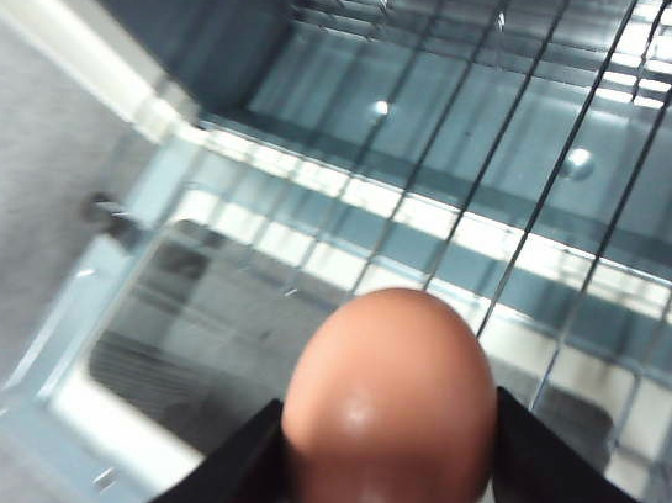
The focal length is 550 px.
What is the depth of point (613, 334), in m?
0.212
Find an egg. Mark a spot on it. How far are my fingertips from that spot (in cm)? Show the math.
Where the fingertips would meet: pixel (390, 411), depth ≈ 12.3 cm
Egg: pixel (391, 408), depth ≈ 9.4 cm
Forward = object depth - fingertip depth = 9.4 - 12.3 = -2.9 cm
Right of the fingertips ≈ 0.0 cm
Down from the fingertips ≈ -0.8 cm
Distance = sqrt(forward^2 + right^2 + down^2) = sqrt((-2.9)^2 + 0.0^2 + (-0.8)^2) = 3.0 cm
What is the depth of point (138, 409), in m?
0.289
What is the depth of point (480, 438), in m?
0.098
